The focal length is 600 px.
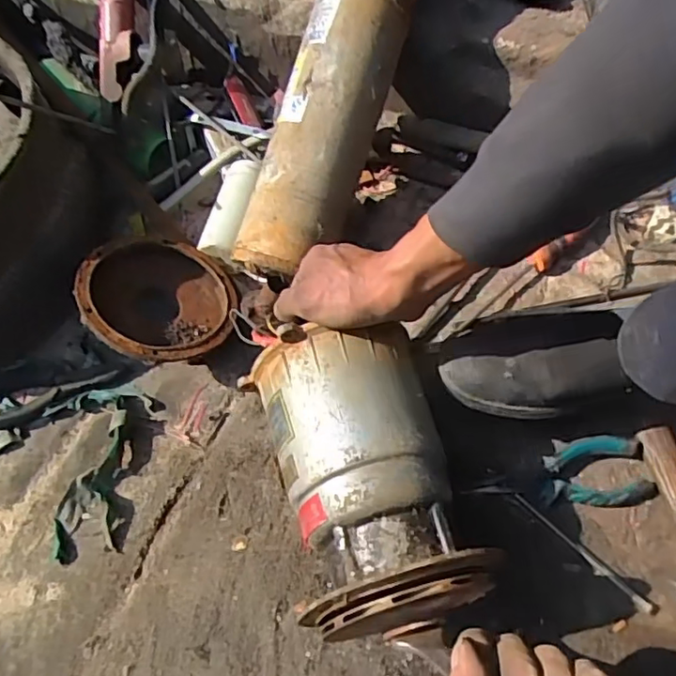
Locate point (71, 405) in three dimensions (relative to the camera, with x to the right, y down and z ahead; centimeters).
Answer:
(-26.2, 6.6, 59.1)

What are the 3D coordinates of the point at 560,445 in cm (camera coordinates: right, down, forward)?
(20.5, 9.9, 55.1)

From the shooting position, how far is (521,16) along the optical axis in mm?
654

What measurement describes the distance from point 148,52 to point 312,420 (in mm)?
530

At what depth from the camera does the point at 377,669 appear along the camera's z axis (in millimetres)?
467

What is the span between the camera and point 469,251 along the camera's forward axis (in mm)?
376

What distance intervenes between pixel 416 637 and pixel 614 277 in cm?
43.9

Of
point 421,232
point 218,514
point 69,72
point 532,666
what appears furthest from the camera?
point 69,72

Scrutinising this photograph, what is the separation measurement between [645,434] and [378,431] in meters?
0.275

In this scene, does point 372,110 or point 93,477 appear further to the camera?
point 372,110

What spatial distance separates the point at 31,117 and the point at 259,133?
242 millimetres

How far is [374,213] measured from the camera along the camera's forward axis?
71.3 centimetres

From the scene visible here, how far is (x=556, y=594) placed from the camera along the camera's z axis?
1.593 feet

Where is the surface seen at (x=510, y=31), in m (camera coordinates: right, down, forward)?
(0.186, -0.331, 0.649)

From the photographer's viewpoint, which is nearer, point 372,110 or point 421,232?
point 421,232

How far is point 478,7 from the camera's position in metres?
0.647

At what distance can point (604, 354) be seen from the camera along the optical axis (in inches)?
18.52

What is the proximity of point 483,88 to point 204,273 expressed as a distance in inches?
14.67

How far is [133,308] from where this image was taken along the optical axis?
0.580 m

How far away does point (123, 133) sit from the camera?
709 mm

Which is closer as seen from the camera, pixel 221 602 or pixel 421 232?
pixel 421 232

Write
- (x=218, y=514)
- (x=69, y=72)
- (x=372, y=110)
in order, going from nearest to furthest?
1. (x=218, y=514)
2. (x=372, y=110)
3. (x=69, y=72)

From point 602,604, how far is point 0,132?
2.414 ft
